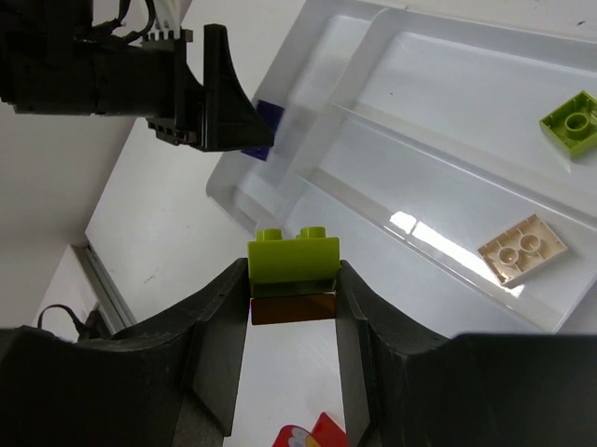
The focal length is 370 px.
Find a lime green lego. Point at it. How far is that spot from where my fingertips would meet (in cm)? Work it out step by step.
Where the fingertips would meet: pixel (292, 267), depth: about 14.9 cm
Lime green lego: pixel (286, 267), depth: about 13.0 cm
Forward = object depth - fingertip depth = 13.0 - 14.9 = -1.9 cm
Right of the fingertips: about -0.1 cm
Down from the fingertips: about -0.2 cm
Distance = sqrt(forward^2 + right^2 + down^2) = sqrt((-1.9)^2 + (-0.1)^2 + (-0.2)^2) = 1.9 cm
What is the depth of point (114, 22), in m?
0.259
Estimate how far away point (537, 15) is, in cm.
29.9
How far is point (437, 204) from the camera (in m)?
0.314
